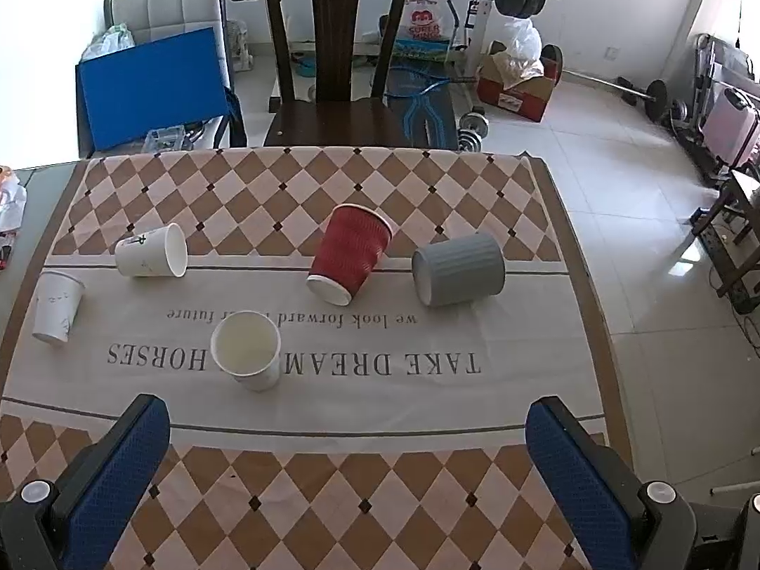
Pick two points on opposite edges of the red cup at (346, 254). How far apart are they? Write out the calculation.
Physical size ≈ 7.3 cm
Edge pixels: (321, 242), (374, 267)
Size in pixels = sqrt((374 - 321)^2 + (267 - 242)^2) = 59 px
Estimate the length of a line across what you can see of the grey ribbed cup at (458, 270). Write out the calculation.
Physical size ≈ 7.8 cm
Edge pixels: (451, 239), (466, 300)
Size in pixels = sqrt((466 - 451)^2 + (300 - 239)^2) = 63 px
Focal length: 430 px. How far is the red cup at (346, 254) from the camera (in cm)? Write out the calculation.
Distance = focal length * physical size / size in pixels = 430 * 7.3 / 59 = 53.2 cm
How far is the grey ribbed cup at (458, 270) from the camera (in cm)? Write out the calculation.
Distance = focal length * physical size / size in pixels = 430 * 7.8 / 63 = 53.2 cm
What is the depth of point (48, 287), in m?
0.48
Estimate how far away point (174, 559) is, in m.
0.37
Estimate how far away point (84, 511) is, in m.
0.07
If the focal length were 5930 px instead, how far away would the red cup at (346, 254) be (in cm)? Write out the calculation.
Distance = focal length * physical size / size in pixels = 5930 * 7.3 / 59 = 733.7 cm
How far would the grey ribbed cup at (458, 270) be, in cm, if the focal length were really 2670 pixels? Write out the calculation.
Distance = focal length * physical size / size in pixels = 2670 * 7.8 / 63 = 330.6 cm
